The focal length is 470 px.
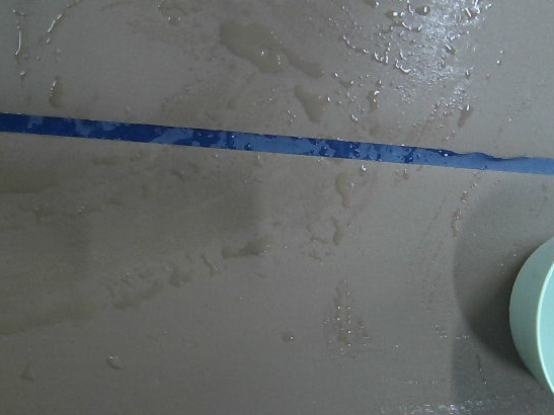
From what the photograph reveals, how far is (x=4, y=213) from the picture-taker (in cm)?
25.1

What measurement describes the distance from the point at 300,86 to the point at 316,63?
0.02 meters

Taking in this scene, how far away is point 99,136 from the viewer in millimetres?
256

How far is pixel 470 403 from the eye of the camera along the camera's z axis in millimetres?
267

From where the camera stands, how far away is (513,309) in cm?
26.0

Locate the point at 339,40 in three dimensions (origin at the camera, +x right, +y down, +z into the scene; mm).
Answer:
(36, -95, 269)

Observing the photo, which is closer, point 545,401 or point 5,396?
point 5,396

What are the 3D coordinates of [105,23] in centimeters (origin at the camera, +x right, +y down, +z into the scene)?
(-9.3, -10.0, 25.9)

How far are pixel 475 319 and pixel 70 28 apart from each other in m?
0.28

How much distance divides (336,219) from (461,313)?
0.297ft

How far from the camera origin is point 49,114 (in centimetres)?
25.5

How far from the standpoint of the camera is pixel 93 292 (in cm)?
25.3

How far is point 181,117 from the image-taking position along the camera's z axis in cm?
26.0

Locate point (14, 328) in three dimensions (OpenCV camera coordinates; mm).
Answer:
(-138, 64, 249)

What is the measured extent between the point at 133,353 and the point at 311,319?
0.10m

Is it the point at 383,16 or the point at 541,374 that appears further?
the point at 383,16

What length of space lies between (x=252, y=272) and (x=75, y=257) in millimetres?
95

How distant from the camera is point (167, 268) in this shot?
25.7 centimetres

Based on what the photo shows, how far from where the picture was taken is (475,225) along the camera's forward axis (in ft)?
0.89

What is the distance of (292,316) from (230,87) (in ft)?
0.43

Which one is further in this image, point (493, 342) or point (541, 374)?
point (493, 342)
